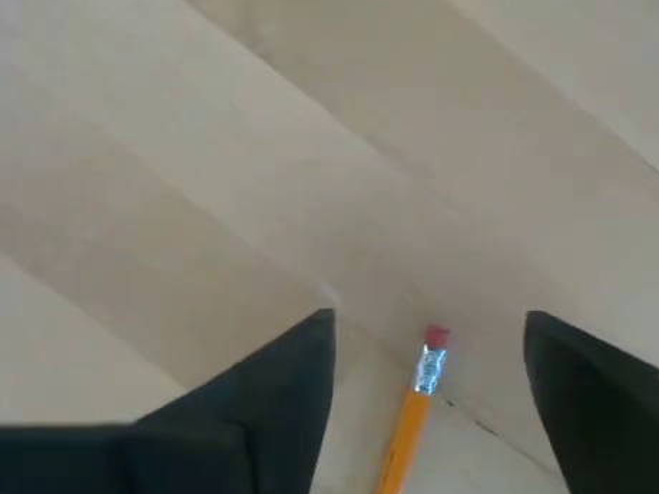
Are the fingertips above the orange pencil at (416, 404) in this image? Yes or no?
Yes.

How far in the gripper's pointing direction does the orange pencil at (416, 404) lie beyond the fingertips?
1.4 cm or so.

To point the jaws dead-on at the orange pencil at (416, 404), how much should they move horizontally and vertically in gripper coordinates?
The gripper should go 0.2 cm to the left and 3.2 cm down.

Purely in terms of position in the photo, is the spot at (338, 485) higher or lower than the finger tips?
The spot at (338, 485) is lower in the photo.

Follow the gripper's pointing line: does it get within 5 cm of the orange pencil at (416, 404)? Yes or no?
yes

